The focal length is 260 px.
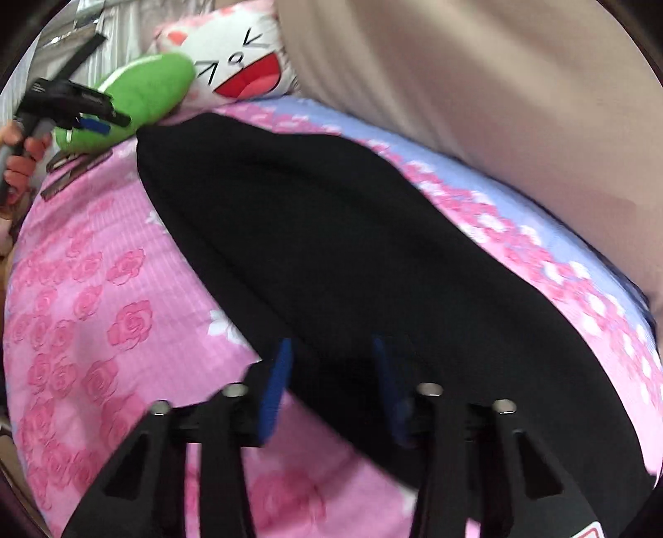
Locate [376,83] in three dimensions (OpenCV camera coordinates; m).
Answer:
(0.065, -0.289, 0.295)

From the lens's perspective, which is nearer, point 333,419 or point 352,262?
point 333,419

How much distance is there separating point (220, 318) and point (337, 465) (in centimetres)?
11.4

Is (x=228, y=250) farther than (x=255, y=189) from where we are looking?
No

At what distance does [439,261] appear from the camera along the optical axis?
0.576 ft

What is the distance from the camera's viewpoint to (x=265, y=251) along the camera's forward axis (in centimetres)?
17.6

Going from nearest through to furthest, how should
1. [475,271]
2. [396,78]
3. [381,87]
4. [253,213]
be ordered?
[475,271] → [253,213] → [396,78] → [381,87]

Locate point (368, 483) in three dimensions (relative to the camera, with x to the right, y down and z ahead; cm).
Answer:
(1.8, 10.4, 9.8)

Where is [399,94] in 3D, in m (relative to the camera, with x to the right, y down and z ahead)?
(0.094, -0.256, 0.282)

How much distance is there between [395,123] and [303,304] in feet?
1.08

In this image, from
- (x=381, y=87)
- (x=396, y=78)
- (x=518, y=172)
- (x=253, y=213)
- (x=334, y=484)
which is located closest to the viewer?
(x=334, y=484)

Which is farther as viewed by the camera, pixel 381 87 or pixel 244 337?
pixel 381 87

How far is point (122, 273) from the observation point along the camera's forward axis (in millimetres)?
166

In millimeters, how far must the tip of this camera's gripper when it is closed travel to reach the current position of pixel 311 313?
30

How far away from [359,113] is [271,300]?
0.36 m

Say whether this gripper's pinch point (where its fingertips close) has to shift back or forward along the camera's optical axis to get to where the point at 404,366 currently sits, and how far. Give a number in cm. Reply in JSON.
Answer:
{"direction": "back", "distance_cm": 4.1}

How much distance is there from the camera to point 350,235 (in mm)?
187

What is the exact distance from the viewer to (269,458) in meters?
0.11

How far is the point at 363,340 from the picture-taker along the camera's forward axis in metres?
0.14

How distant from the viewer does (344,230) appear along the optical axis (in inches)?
7.44

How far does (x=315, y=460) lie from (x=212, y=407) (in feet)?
0.24

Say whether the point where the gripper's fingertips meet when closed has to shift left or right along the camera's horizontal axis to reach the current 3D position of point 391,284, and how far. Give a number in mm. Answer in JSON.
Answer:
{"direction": "right", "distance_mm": 38}

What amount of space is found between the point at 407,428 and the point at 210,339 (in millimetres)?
129

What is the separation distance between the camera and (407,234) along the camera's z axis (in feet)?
0.62

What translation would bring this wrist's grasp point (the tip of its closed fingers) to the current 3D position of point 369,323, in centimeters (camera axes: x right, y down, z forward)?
(2.0, -1.0, 1.8)

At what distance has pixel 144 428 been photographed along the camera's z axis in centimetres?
5.0
